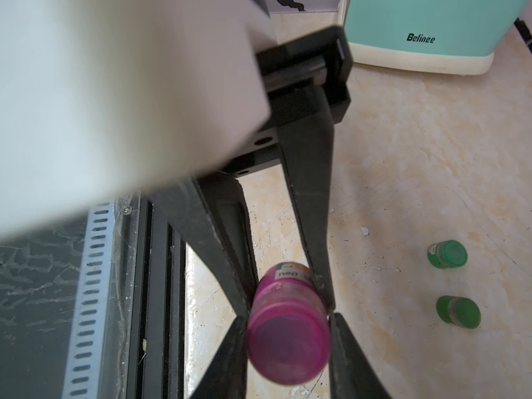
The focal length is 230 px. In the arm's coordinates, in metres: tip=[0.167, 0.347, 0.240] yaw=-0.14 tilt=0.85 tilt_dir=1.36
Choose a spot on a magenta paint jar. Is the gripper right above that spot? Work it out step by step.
Magenta paint jar: at (289, 342)
Spot straight below the gripper: (286, 328)
Offset right in the picture ≈ 0.000 m
Offset up in the picture ≈ -0.003 m
Picture right, in the arm's axes = (cos(yaw), sin(yaw)) = (cos(-0.14), sin(-0.14)) = (0.990, -0.140)
Picture up, in the arm's axes = (-sin(yaw), cos(yaw)) = (0.140, 0.990)
Move = offset right · picture right + offset up · picture up = 0.000 · (0.990, -0.140) + (-0.003) · (0.140, 0.990) = (0.000, -0.003) m
Goal = tip + move = (0.167, 0.347) + (0.000, -0.003) = (0.167, 0.344) m
Length of the move = √(0.000² + (-0.003)²) = 0.003 m
Lined up (within 0.02 m)? 0.003 < 0.02, so yes
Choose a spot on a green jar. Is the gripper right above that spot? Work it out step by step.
Green jar: at (446, 253)
Spot straight below the gripper: (286, 328)
Offset right in the picture ≈ 0.227 m
Offset up in the picture ≈ 0.062 m
Picture right, in the arm's axes = (cos(yaw), sin(yaw)) = (cos(-0.14), sin(-0.14)) = (0.990, -0.140)
Picture up, in the arm's axes = (-sin(yaw), cos(yaw)) = (0.140, 0.990)
Move = offset right · picture right + offset up · picture up = 0.227 · (0.990, -0.140) + 0.062 · (0.140, 0.990) = (0.233, 0.030) m
Goal = tip + move = (0.167, 0.347) + (0.233, 0.030) = (0.400, 0.377) m
Length of the move = √(0.233² + 0.030²) = 0.235 m
Lined up (within 0.02 m)? 0.235 ≥ 0.02, so no
